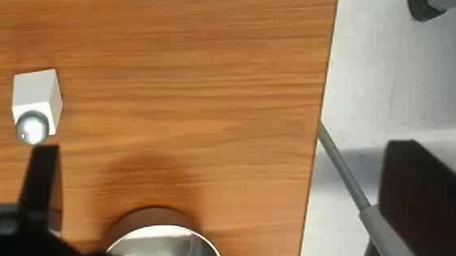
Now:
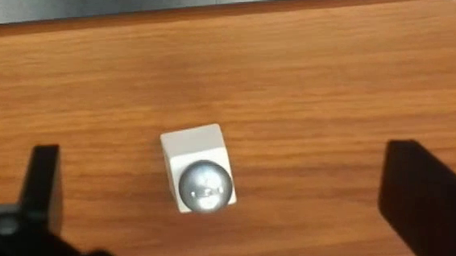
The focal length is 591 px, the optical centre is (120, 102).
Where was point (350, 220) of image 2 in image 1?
[141, 130]
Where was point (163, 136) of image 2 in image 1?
[16, 76]
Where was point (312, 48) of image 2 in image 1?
[123, 20]
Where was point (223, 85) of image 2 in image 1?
[59, 42]
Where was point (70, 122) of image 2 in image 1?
out of view
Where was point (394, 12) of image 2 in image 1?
out of view
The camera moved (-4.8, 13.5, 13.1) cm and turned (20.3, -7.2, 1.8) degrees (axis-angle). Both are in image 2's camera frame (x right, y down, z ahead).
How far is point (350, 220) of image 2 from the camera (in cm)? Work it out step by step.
Match in image 1: (141, 130)
Lens distortion: small
Without the rotation = (141, 130) rotated by (-20.3, 7.2, -1.8) degrees = (226, 353)
Shift in y = 353 − 220 = 133 px
Pixels from centre = 353 − 102 = 251 px
Depth = (focal length × move down − pixels from centre × move ahead) / shift = (591 × 13.5 − 251 × 13.1) / 133 = (7978.5 − 3288.1) / 133 = 4690.4 / 133 = 35.3 cm
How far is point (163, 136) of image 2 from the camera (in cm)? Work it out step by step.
Match in image 1: (16, 76)
Lens distortion: small
Without the rotation = (16, 76) rotated by (-20.3, 7.2, -1.8) degrees = (91, 293)
Shift in y = 293 − 136 = 157 px
Pixels from centre = 293 − 102 = 191 px
Depth = (focal length × move down − pixels from centre × move ahead) / shift = (591 × 13.5 − 191 × 13.1) / 157 = (7978.5 − 2502.1) / 157 = 5476.4 / 157 = 34.9 cm
